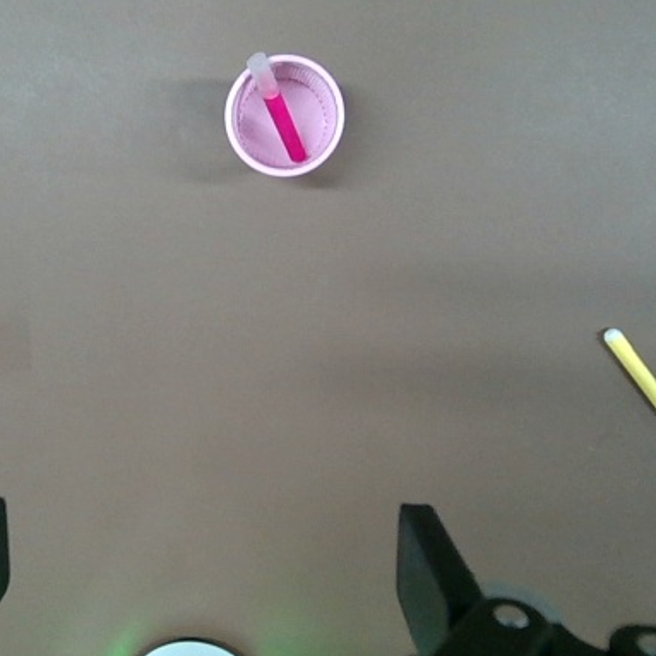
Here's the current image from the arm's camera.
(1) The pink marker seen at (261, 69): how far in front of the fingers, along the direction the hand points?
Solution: Around 339 mm forward.
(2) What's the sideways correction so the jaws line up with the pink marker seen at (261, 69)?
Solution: Probably 22 mm to the right.
